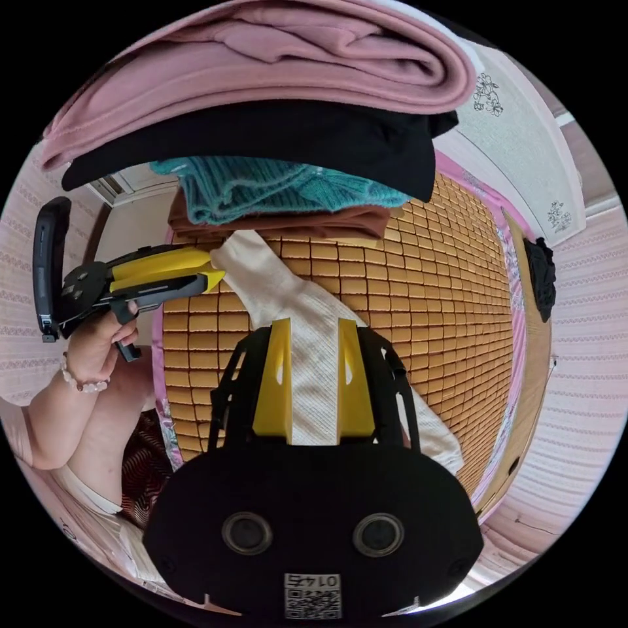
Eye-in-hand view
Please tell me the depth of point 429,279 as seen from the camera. ~36.0 centimetres
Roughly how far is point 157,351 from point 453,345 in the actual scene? ~62.9 centimetres
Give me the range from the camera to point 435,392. ~35.5 centimetres
